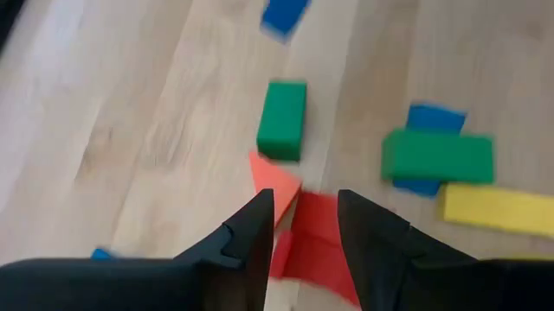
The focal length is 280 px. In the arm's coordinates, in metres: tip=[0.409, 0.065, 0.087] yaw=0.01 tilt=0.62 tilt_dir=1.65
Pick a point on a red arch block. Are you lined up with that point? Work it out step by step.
Red arch block: at (313, 246)
Going straight down, the gripper lands at: (301, 219)
Offset right in the image ~ 0.008 m
Offset up in the image ~ -0.018 m
Image right, in the arm's axes = (cos(yaw), sin(yaw)) = (cos(0.01), sin(0.01)) = (1.000, 0.010)
Image up, in the arm's axes = (-sin(yaw), cos(yaw)) = (-0.010, 1.000)
Move = offset right * image right + offset up * image up = 0.008 * (1.000, 0.010) + (-0.018) * (-0.010, 1.000) = (0.008, -0.018) m
New position = tip + move = (0.409, 0.065) + (0.008, -0.018) = (0.417, 0.047) m
Distance to move = sqrt(0.008**2 + (-0.018)**2) = 0.01970 m
Lined up (within 0.02 m)? 0.01970 < 0.02, so yes
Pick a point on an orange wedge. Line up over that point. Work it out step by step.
Orange wedge: at (275, 180)
Going straight down, the gripper lands at: (301, 219)
Offset right in the image ~ -0.016 m
Offset up in the image ~ 0.022 m
Image right, in the arm's axes = (cos(yaw), sin(yaw)) = (cos(0.01), sin(0.01)) = (1.000, 0.010)
Image up, in the arm's axes = (-sin(yaw), cos(yaw)) = (-0.010, 1.000)
Move = offset right * image right + offset up * image up = -0.016 * (1.000, 0.010) + 0.022 * (-0.010, 1.000) = (-0.016, 0.022) m
New position = tip + move = (0.409, 0.065) + (-0.016, 0.022) = (0.393, 0.087) m
Distance to move = sqrt((-0.016)**2 + 0.022**2) = 0.027 m
Already lined up (within 0.02 m)? 0.027 >= 0.02, so no
